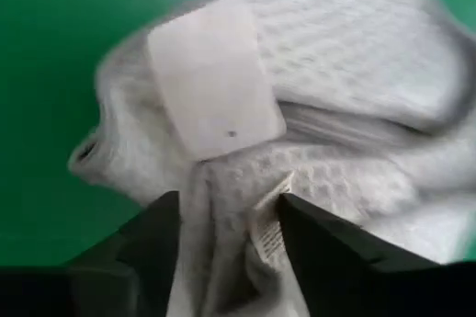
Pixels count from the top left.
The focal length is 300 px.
(1) For the fingers to point straight at the tag at column 208, row 67, how much horizontal and vertical travel is needed? Report lengths in inches.
Solution: 0.3 inches left; 1.8 inches up.
(2) What is the projected distance from the fingertips to the tag at column 208, row 67 along the approach direction? Report lengths in inches.
Solution: 1.0 inches.
